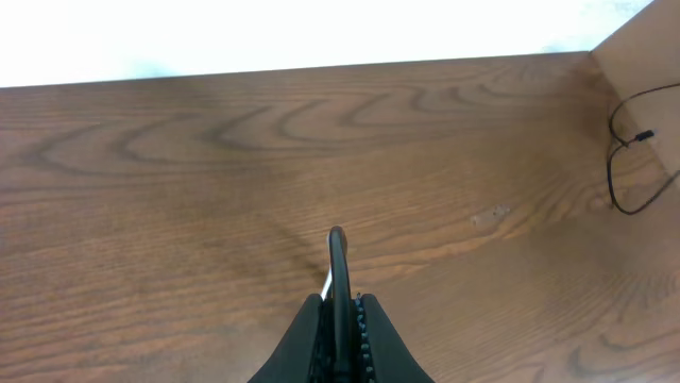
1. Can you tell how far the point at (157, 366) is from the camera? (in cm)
35.7
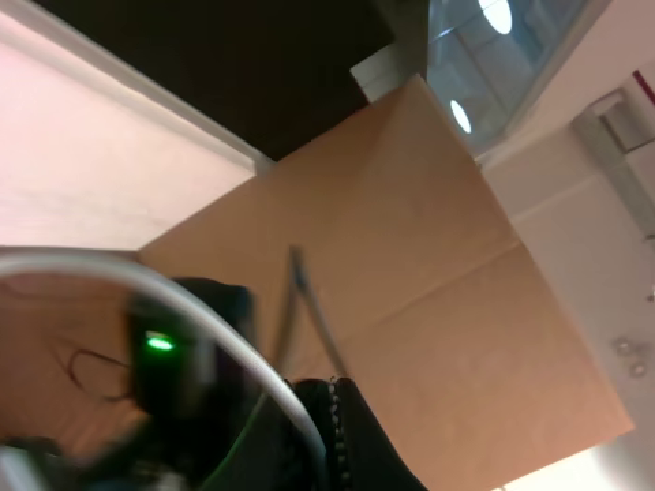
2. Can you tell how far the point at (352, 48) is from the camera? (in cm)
81.4
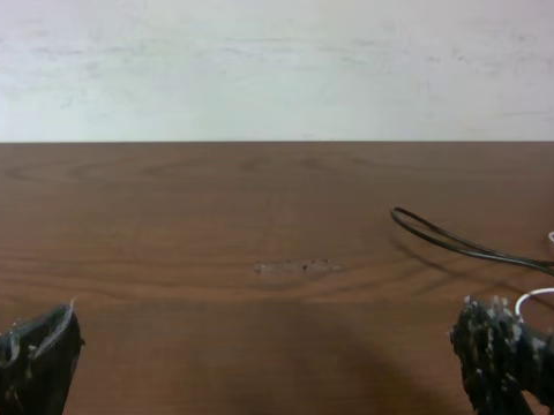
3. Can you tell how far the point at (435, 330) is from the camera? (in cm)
30.5
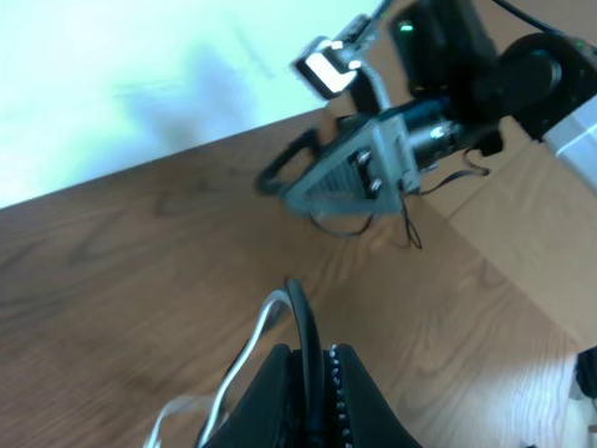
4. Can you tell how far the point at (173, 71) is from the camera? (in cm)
56.2
